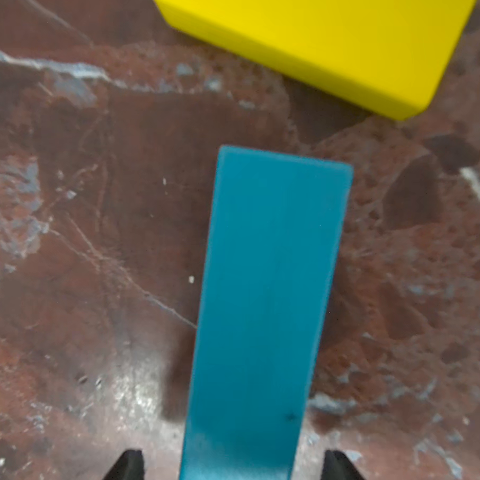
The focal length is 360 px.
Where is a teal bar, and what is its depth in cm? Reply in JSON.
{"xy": [267, 326], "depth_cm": 8.2}
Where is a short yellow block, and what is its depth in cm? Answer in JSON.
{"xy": [328, 19], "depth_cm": 7.0}
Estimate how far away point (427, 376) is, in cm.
9.9
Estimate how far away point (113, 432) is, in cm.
11.2
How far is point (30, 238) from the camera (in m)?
0.102
